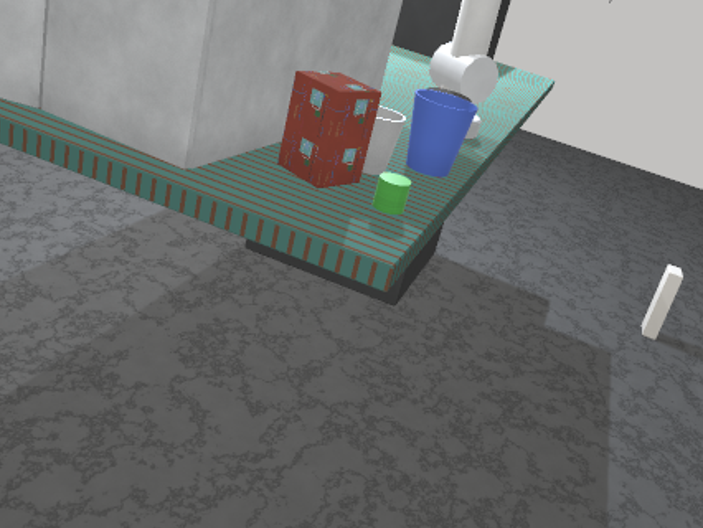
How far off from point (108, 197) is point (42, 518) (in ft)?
4.662

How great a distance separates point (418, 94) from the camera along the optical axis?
2.902 ft

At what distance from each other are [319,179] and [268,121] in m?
0.132

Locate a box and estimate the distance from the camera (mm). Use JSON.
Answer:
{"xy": [327, 127], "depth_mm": 752}

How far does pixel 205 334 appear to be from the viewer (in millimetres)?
1925

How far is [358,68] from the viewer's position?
102.8cm

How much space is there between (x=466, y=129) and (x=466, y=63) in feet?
0.782

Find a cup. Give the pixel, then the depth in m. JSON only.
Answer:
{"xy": [438, 131], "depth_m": 0.881}

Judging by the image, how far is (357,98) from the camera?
0.753 meters

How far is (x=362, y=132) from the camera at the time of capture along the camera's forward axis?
78.9cm

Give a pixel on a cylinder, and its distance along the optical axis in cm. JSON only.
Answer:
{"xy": [391, 193], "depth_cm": 75.2}

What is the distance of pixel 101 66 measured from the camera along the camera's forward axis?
2.465 feet

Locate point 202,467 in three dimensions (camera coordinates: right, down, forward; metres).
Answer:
(-0.309, 0.426, 1.512)

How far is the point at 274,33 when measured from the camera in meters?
0.783

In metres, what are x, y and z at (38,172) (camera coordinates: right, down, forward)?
(-1.140, -0.351, 2.589)

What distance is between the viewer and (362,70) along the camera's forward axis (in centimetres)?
104.2

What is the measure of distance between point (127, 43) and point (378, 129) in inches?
11.83
